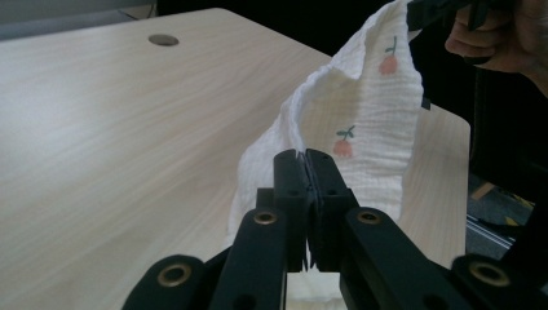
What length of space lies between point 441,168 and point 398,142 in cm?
24.8

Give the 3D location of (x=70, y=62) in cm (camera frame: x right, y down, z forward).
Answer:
(-26.6, -12.1, 36.5)

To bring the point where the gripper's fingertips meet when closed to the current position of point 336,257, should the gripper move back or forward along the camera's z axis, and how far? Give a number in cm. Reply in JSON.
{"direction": "back", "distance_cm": 3.3}

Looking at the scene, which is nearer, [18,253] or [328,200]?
[328,200]

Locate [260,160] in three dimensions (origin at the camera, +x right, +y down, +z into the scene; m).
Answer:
(-0.008, 0.004, 0.172)

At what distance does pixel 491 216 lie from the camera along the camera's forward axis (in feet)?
4.536

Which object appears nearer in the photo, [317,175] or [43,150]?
[317,175]

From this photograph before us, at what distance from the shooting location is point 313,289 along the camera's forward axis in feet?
0.650

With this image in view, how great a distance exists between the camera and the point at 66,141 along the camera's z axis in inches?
10.60

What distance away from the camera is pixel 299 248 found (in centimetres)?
7.8

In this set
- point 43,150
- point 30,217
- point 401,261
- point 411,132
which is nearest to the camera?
point 401,261

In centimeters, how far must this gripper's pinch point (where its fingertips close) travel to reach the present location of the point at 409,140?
11.1

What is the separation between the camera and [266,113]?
38.1 centimetres

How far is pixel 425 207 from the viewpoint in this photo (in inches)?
12.53

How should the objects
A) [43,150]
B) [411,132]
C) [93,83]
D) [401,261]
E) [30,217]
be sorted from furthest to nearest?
[93,83]
[43,150]
[30,217]
[411,132]
[401,261]

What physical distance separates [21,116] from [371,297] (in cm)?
35.6

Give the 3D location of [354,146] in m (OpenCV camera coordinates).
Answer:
(0.056, -0.005, 0.192)

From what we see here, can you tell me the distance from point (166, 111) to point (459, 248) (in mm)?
356

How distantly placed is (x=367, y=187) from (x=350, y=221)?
127 mm

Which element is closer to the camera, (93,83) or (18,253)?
(18,253)

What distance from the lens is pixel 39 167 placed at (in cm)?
24.2

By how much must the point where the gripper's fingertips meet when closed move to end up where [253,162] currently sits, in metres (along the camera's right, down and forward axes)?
(-0.022, -0.002, 0.061)

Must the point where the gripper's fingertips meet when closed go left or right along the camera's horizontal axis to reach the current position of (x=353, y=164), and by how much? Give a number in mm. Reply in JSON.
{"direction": "right", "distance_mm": 44}

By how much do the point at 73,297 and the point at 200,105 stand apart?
242 millimetres

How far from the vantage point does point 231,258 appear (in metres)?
0.058

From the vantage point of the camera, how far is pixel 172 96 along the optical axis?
1.187ft
